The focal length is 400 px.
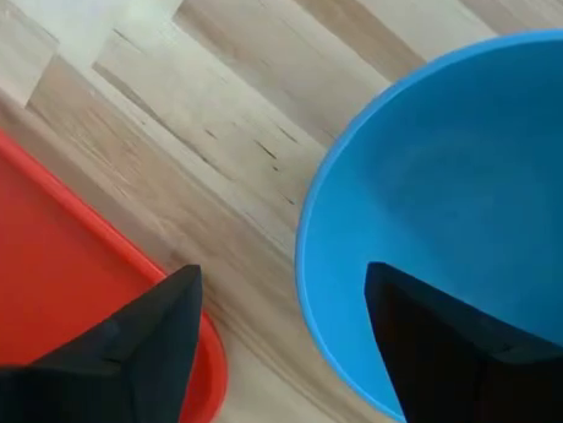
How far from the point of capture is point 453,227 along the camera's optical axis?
212 mm

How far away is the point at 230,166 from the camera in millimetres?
216

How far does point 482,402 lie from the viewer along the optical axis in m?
0.063

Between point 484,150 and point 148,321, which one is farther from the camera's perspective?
point 484,150

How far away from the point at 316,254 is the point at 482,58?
88 mm

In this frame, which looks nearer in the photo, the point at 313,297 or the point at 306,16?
the point at 313,297

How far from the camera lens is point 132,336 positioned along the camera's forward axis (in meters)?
0.064

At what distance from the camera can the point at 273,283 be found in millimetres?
232

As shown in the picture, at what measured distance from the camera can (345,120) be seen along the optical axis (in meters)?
0.206

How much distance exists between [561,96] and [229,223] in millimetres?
158

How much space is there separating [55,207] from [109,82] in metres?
0.082

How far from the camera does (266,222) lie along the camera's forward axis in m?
0.223

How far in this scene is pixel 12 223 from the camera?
233 mm

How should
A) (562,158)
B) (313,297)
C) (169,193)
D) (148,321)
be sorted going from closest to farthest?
(148,321) → (313,297) → (562,158) → (169,193)

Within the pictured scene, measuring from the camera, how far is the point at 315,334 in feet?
0.501

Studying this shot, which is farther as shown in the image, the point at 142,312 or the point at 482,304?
the point at 482,304

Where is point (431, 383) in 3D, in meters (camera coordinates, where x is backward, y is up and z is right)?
(-0.077, -0.032, 0.028)

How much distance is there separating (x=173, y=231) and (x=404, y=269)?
0.130m

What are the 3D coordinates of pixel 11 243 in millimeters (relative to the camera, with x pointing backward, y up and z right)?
(-237, -20, -171)

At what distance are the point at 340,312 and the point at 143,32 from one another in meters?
0.170

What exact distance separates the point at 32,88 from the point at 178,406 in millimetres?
210

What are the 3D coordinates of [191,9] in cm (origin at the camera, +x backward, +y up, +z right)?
(-19.8, 10.3, -4.6)

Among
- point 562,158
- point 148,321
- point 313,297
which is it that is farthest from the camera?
point 562,158
